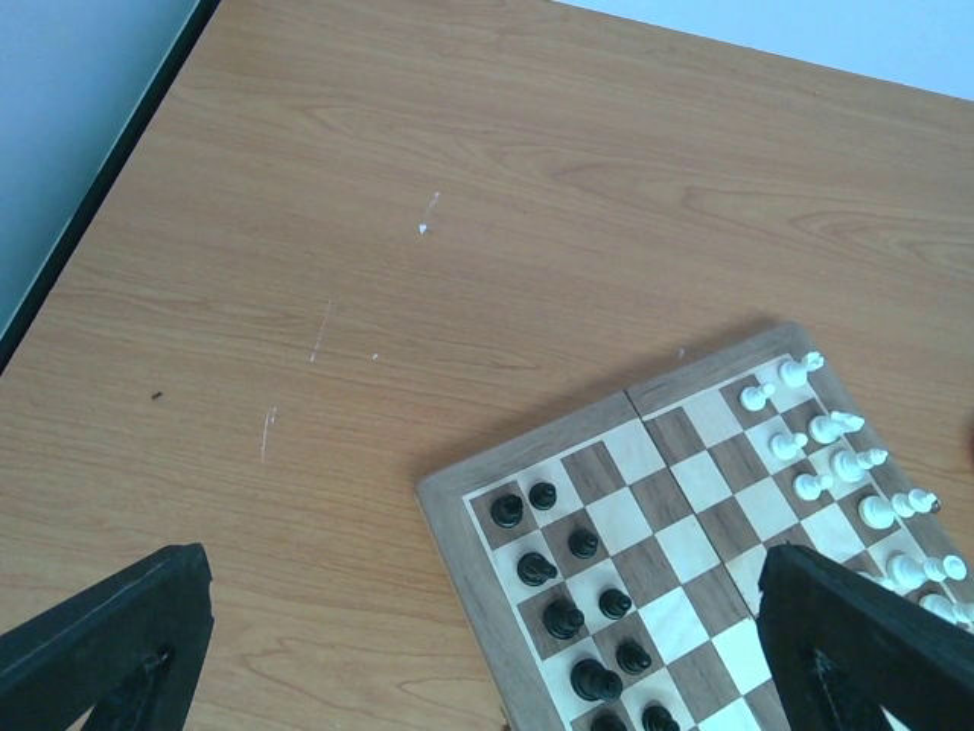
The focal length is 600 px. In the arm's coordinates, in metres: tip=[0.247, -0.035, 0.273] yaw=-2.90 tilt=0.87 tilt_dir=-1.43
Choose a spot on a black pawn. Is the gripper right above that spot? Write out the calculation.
Black pawn: at (597, 684)
Going straight down, the gripper lands at: (428, 624)
Error right in the image ≈ 0.083 m
Error up in the image ≈ -0.028 m
Image right, in the arm's axes = (cos(yaw), sin(yaw)) = (cos(-2.90), sin(-2.90)) = (-0.971, -0.239)
Image up, in the arm's axes = (-sin(yaw), cos(yaw)) = (0.239, -0.971)
Move = error right × image right + error up × image up = 0.083 × (-0.971, -0.239) + (-0.028) × (0.239, -0.971) = (-0.087, 0.007) m
New position = tip + move = (0.247, -0.035) + (-0.087, 0.007) = (0.160, -0.028) m
Length of the move = √((-0.087)² + 0.007²) = 0.087 m
Lined up (within 0.02 m)? 0.087 ≥ 0.02, so no
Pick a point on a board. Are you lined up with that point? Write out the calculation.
Board: at (664, 468)
Going straight down, the gripper lands at: (428, 624)
Error right in the image ≈ 0.136 m
Error up in the image ≈ 0.087 m
Image right, in the arm's axes = (cos(yaw), sin(yaw)) = (cos(-2.90), sin(-2.90)) = (-0.971, -0.239)
Image up, in the arm's axes = (-sin(yaw), cos(yaw)) = (0.239, -0.971)
Move = error right × image right + error up × image up = 0.136 × (-0.971, -0.239) + 0.087 × (0.239, -0.971) = (-0.111, -0.117) m
New position = tip + move = (0.247, -0.035) + (-0.111, -0.117) = (0.136, -0.152) m
Length of the move = √((-0.111)² + (-0.117)²) = 0.161 m
Lined up (within 0.02 m)? 0.161 ≥ 0.02, so no
